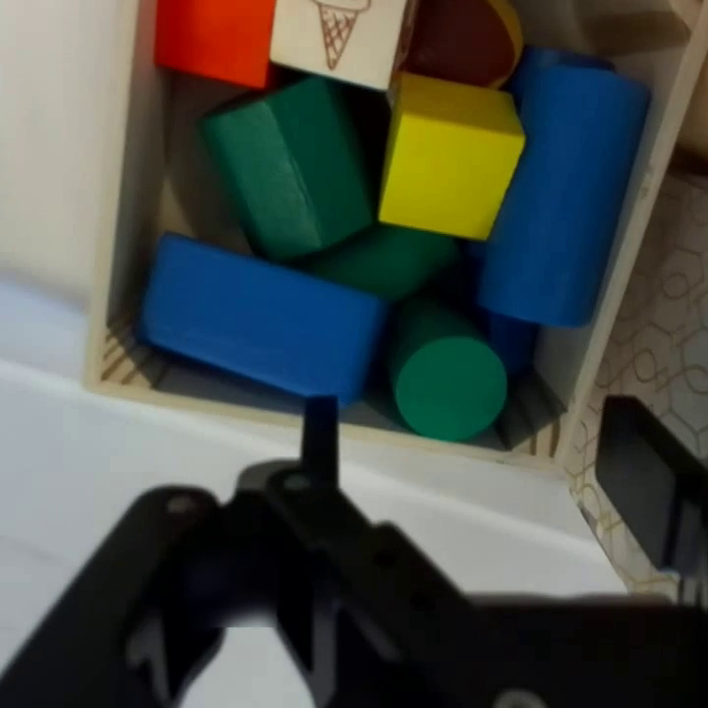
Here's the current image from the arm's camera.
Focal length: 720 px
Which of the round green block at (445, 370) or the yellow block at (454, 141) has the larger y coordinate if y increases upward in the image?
the yellow block

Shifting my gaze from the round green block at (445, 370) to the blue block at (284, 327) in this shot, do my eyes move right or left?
left

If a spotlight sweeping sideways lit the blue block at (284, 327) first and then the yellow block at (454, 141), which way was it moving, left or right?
right

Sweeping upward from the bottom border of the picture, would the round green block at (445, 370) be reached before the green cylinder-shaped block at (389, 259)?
yes

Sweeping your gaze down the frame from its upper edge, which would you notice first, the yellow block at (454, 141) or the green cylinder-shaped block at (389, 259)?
the yellow block

